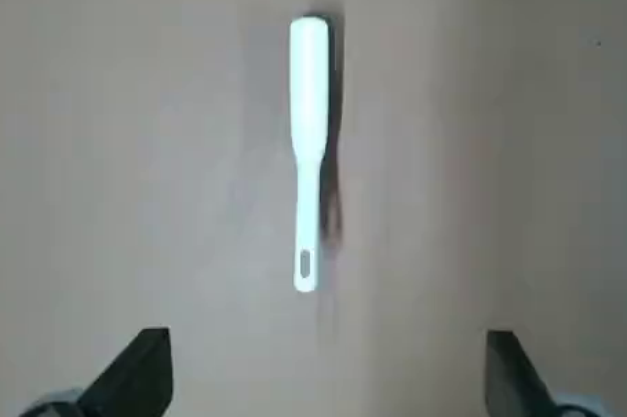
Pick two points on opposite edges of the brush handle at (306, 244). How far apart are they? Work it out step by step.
True size: about 12.7 cm
Endpoints: (305, 292), (310, 167)
Size in the image = sqrt((310 - 305)^2 + (292 - 167)^2) = 125 px
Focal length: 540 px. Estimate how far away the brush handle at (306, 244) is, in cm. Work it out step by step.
Distance from the camera = focal length * true size / size in the image = 540 * 12.7 / 125 = 54.9 cm
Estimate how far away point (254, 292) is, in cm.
62.7
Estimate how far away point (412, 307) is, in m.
0.623
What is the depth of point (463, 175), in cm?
59.9
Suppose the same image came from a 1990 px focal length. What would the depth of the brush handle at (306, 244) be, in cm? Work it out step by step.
Distance from the camera = focal length * true size / size in the image = 1990 * 12.7 / 125 = 202.2 cm
